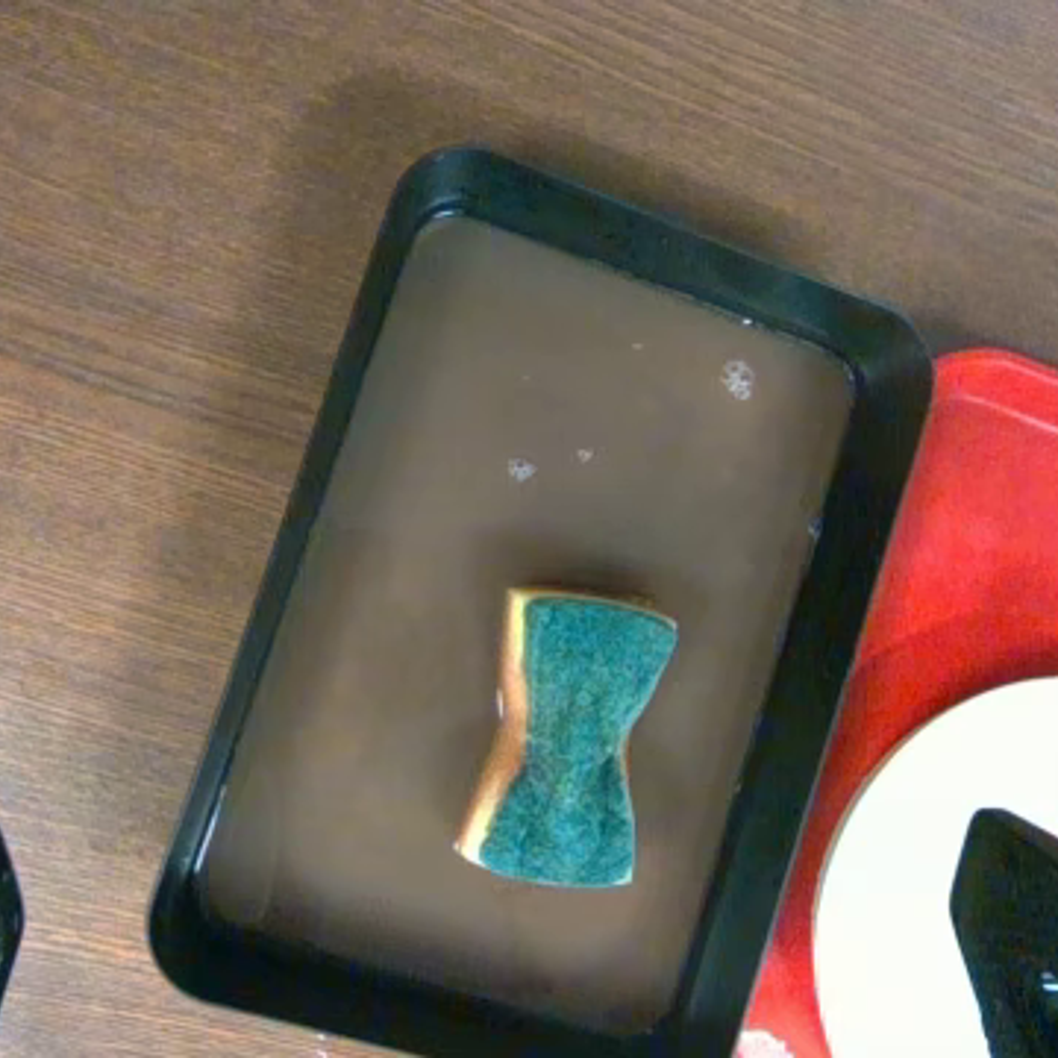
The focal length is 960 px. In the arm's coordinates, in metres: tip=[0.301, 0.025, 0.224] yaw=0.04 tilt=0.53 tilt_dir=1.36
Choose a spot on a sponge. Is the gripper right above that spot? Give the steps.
Sponge: pixel (577, 739)
Spot straight below the gripper: (398, 665)
Gap right in the picture ≈ 0.055 m
Gap up in the picture ≈ -0.021 m
Picture right, in the arm's axes = (cos(yaw), sin(yaw)) = (cos(0.04), sin(0.04)) = (0.999, 0.040)
Picture up, in the arm's axes = (-sin(yaw), cos(yaw)) = (-0.040, 0.999)
Move = gap right × picture right + gap up × picture up = 0.055 × (0.999, 0.040) + (-0.021) × (-0.040, 0.999) = (0.056, -0.019) m
Goal = tip + move = (0.301, 0.025) + (0.056, -0.019) = (0.357, 0.006) m
Length of the move = √(0.056² + (-0.019)²) = 0.059 m
Lined up (within 0.02 m)? 0.059 ≥ 0.02, so no
